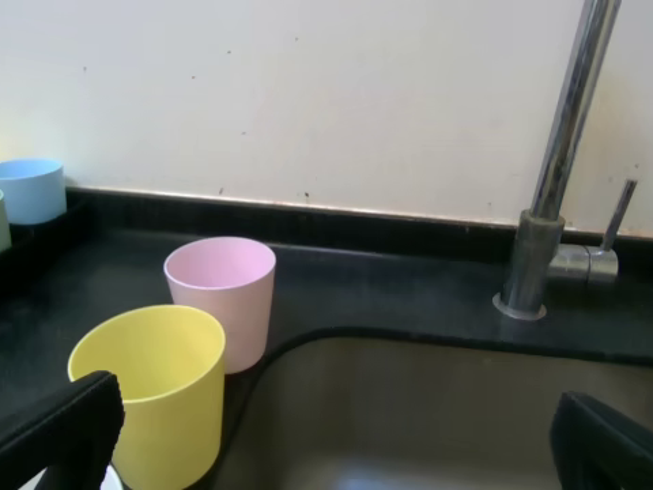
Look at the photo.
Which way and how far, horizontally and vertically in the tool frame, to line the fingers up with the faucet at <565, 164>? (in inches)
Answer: 6.9 in right, 1.2 in down.
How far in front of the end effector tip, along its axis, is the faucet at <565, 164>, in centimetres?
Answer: About 27.7 cm.
